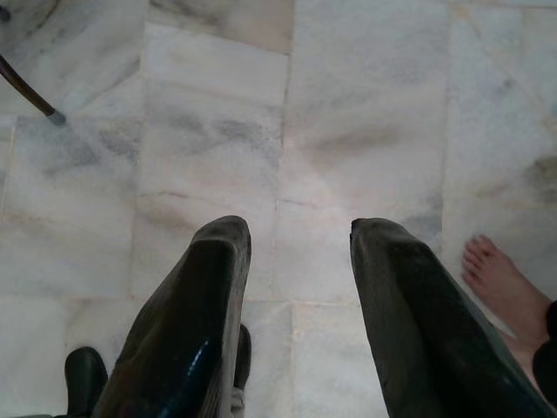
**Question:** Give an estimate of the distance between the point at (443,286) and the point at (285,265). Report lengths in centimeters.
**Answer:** 60.8

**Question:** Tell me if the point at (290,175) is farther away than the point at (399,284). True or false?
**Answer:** True

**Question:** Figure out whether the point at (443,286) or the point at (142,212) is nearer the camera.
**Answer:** point at (443,286)

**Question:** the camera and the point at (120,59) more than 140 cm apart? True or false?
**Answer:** False

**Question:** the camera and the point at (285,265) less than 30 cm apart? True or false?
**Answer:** False

